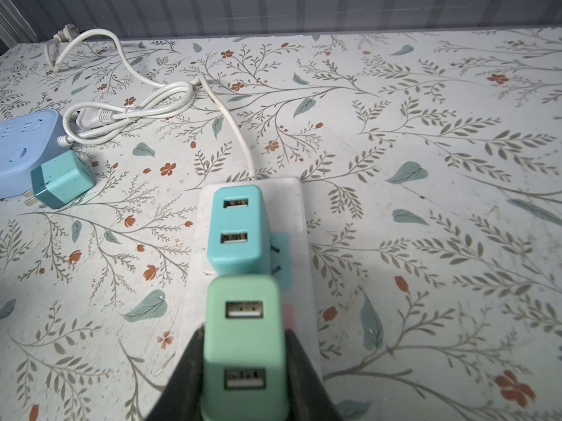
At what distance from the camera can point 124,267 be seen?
0.18 metres

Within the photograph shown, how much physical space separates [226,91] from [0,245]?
28.0 cm

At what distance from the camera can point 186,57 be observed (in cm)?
33.3

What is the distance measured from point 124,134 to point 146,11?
0.27 meters

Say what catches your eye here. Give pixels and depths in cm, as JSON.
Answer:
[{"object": "teal plug", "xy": [235, 225], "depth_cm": 11.1}, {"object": "power strip", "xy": [299, 203], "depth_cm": 17.0}, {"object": "green plug", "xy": [244, 349], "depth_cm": 7.7}]

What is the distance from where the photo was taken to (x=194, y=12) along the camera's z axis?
374 mm

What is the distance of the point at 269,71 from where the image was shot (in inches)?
11.75

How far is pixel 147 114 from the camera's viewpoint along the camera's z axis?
25.8 cm

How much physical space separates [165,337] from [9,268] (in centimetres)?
17.1

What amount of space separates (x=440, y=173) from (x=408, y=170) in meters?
0.02

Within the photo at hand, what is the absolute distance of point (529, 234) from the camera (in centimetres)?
18.6

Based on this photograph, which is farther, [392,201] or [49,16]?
[49,16]

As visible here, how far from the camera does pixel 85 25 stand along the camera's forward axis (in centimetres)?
42.0

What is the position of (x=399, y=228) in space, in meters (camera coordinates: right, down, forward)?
(0.083, 0.012, 0.191)

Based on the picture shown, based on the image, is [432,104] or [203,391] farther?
[432,104]

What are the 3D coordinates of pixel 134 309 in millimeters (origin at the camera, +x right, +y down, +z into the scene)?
(-109, 69, 168)

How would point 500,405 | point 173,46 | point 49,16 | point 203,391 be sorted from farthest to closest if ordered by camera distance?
point 49,16 → point 173,46 → point 500,405 → point 203,391

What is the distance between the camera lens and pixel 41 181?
0.20 meters
